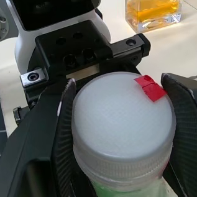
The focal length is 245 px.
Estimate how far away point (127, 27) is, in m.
0.456
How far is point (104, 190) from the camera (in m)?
0.094
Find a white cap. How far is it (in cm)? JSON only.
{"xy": [123, 117], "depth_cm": 8.2}
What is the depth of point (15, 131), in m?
0.065
